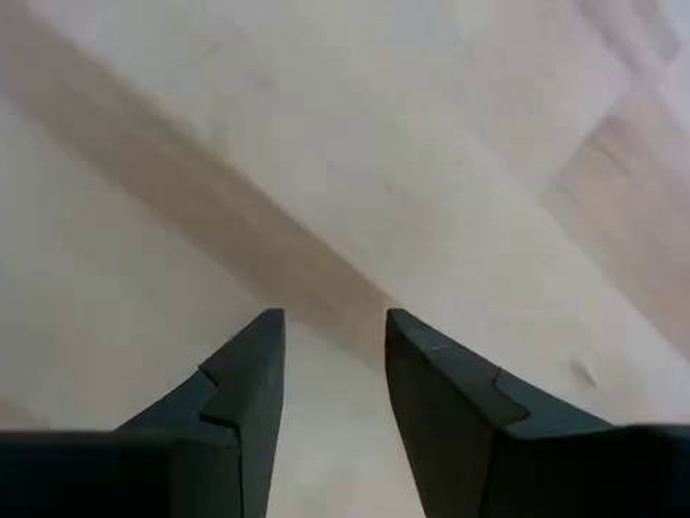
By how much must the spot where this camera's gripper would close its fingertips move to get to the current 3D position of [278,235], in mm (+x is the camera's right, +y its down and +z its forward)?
(-16, -24, 0)

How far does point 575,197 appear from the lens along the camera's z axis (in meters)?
0.13

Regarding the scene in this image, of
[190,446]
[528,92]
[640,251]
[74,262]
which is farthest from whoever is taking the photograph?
[640,251]

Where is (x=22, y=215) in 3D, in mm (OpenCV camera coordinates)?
(-68, -9, 92)

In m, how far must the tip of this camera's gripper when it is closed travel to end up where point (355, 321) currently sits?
0.01

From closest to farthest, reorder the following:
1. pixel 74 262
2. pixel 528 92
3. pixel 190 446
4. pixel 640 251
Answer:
pixel 190 446, pixel 74 262, pixel 528 92, pixel 640 251

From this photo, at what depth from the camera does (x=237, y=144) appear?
0.335 ft

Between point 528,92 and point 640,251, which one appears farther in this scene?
point 640,251

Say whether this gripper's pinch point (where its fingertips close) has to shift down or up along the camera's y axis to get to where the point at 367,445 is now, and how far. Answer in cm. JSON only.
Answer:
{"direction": "down", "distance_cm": 3.3}

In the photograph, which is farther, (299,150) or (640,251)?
(640,251)

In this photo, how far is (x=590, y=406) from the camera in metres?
0.15

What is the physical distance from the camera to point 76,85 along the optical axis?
9.0 centimetres

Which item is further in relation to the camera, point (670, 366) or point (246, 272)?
point (670, 366)

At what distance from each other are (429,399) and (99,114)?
3.36 inches

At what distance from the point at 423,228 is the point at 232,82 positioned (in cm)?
5.7

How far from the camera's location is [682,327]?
15.4 centimetres

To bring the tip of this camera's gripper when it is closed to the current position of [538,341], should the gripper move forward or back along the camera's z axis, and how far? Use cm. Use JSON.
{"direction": "forward", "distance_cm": 3.0}

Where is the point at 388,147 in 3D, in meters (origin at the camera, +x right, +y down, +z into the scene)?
(0.010, -0.026, 0.113)

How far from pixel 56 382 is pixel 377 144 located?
0.304 ft

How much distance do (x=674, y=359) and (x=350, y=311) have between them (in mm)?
110

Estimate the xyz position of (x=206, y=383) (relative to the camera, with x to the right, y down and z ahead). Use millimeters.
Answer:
(-21, 18, 68)

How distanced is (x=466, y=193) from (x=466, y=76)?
28 mm

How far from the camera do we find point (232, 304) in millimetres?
110

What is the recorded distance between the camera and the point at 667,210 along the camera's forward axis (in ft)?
0.47

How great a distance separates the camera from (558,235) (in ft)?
0.44

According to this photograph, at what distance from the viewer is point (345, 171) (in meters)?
0.11
